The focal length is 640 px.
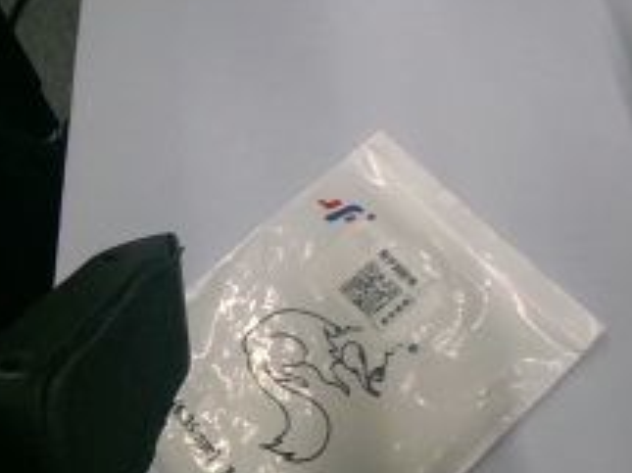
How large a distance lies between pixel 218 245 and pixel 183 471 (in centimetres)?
5.5

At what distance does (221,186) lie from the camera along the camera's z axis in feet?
0.576

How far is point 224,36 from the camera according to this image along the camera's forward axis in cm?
19.3

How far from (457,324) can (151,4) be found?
135mm

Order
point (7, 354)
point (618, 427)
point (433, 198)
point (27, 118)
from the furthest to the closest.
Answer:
point (27, 118) → point (433, 198) → point (618, 427) → point (7, 354)

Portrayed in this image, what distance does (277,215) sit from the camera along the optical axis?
0.168 m

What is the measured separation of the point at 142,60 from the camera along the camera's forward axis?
0.195 m

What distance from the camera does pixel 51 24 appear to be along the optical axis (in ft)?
3.407

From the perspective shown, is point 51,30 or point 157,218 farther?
point 51,30

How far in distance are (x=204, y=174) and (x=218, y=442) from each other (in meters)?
0.070

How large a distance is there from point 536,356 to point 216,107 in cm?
11.0

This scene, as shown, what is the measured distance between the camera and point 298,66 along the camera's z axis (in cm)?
18.6

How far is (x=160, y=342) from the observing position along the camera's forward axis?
87 mm

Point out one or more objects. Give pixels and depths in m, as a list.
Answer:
- code label [380, 286]: 0.156 m

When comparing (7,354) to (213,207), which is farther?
(213,207)

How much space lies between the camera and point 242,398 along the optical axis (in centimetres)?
15.1

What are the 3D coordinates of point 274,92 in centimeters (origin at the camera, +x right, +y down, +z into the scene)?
(-1.1, -4.1, 18.4)

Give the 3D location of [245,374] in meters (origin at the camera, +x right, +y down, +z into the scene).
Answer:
(-0.016, 0.032, 0.154)
